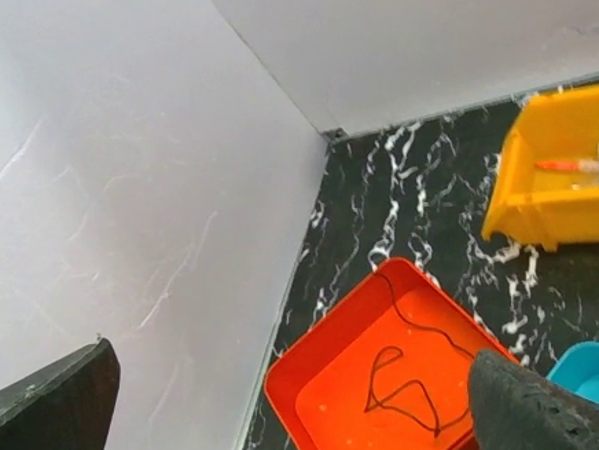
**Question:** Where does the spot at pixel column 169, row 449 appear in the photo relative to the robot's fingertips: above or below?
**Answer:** below

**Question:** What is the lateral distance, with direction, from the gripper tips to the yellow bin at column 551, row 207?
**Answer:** 205 mm to the right

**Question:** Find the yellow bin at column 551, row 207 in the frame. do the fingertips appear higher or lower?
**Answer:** lower

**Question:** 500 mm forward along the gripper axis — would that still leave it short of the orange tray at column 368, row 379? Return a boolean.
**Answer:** false

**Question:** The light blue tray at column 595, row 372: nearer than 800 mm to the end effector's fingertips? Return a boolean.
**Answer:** true

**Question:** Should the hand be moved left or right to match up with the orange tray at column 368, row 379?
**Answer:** right

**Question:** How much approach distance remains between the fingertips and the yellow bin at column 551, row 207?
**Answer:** 267 mm

